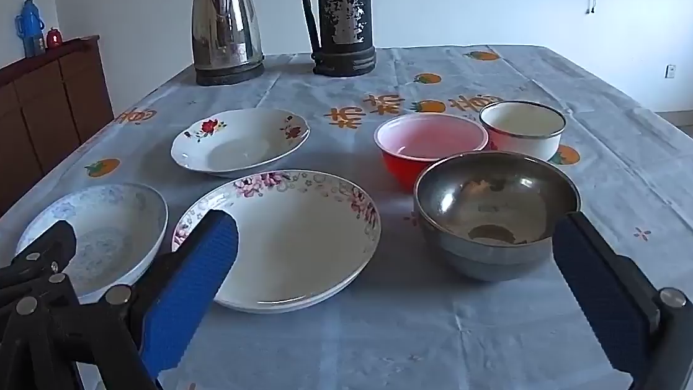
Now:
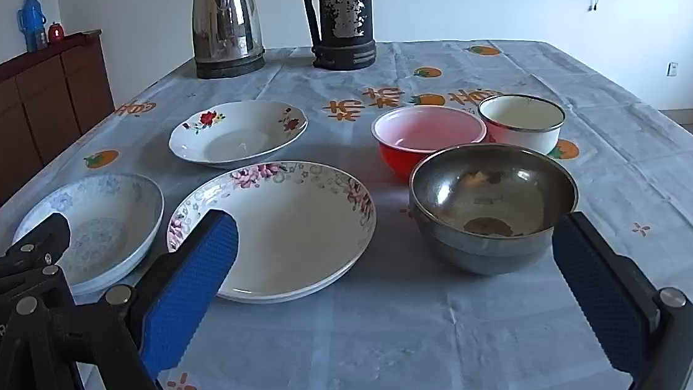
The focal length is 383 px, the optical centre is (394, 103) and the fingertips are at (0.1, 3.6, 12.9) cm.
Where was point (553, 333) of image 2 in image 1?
[559, 337]
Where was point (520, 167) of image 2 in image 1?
[522, 174]
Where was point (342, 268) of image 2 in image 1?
[348, 277]
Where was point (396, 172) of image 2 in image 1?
[400, 181]
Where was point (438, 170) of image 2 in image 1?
[442, 178]
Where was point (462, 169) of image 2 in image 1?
[465, 177]
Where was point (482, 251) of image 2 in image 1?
[488, 259]
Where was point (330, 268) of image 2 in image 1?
[336, 277]
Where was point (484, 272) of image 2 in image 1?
[490, 279]
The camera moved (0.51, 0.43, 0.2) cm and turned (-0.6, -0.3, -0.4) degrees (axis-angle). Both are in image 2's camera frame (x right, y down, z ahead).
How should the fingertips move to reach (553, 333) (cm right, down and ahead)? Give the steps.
Same point in image 1: (559, 337)
Lens distortion: too large to triangulate
Depth by eye ≈ 20.5 cm
Right of the camera ≈ 10.7 cm
Down from the camera ≈ 15.3 cm
From the fingertips = (right, down, depth) − fingertips = (10.7, 15.3, 20.5) − (0.1, 3.6, 12.9) = (10.6, 11.7, 7.6) cm
Between the fingers? no
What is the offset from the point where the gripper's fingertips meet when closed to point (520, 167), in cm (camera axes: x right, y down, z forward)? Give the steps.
Same point in image 1: (522, 174)
Lens distortion: small
With the camera's turn undone = (522, 174) rotated by (0.6, 0.3, 0.4) degrees = (524, 171)
Parallax in x = 524 − 520 = 4 px, too small to triangulate
Depth by eye ≈ 31.4 cm
Right of the camera ≈ 10.9 cm
Down from the camera ≈ 5.5 cm
From the fingertips = (right, down, depth) − fingertips = (10.9, 5.5, 31.4) − (0.1, 3.6, 12.9) = (10.8, 1.9, 18.5) cm
Between the fingers? no
